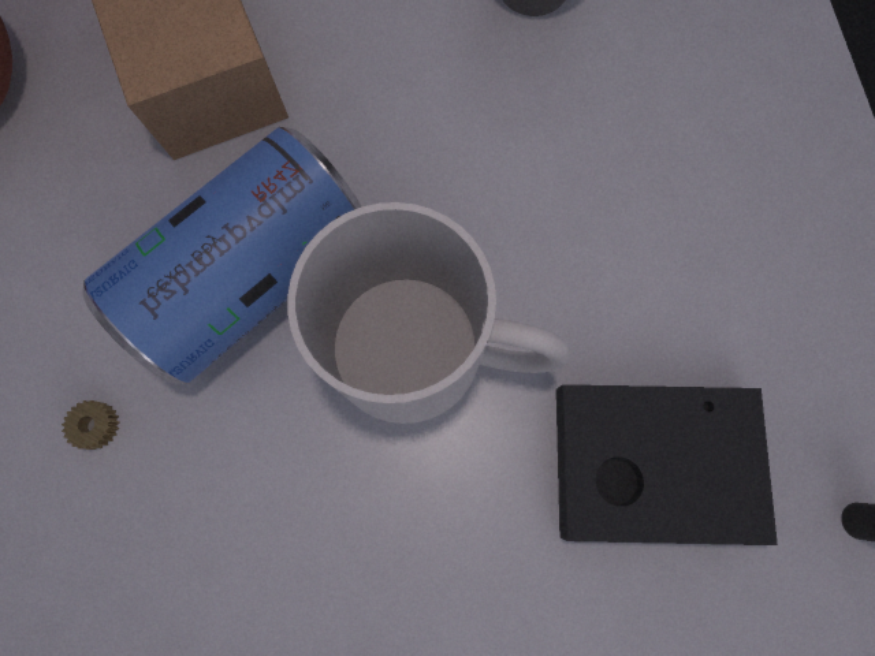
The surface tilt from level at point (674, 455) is 0 deg.
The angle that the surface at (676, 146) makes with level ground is 0 deg.
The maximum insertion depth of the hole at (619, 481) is 1cm.
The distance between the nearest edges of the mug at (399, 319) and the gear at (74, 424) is 11cm.
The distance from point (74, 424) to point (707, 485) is 31cm.
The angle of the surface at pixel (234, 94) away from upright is 0 deg.
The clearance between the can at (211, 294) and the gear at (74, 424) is 4cm.
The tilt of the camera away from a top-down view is 13 deg.
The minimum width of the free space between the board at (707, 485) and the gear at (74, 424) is 22cm.
